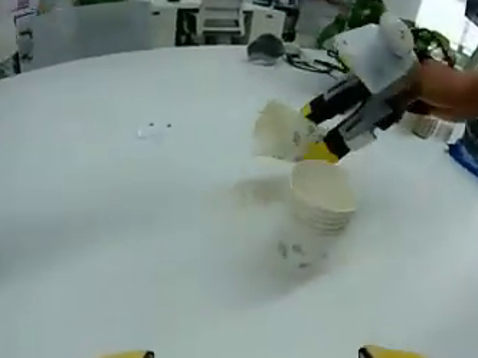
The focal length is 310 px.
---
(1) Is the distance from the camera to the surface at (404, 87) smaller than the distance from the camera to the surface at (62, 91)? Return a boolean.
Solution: True
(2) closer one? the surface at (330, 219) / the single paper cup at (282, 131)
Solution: The surface at (330, 219).
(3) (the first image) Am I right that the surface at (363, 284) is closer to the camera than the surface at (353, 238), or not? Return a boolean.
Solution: True
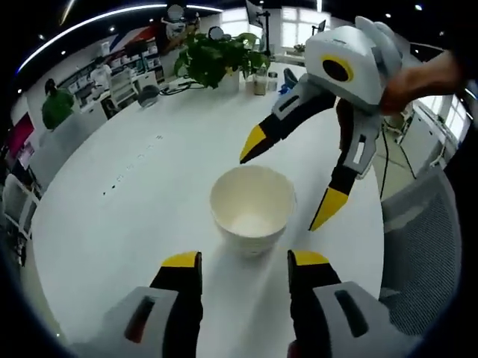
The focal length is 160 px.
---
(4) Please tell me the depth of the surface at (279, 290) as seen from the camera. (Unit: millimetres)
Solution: 173mm.
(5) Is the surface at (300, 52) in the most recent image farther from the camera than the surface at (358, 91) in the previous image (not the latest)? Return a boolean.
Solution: True
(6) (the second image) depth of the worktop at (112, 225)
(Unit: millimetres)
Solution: 233mm.
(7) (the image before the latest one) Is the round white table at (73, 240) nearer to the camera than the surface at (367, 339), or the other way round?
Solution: The surface at (367, 339).
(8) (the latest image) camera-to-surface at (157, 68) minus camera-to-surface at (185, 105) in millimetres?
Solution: 2760mm.
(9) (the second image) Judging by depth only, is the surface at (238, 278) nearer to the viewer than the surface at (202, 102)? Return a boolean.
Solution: True
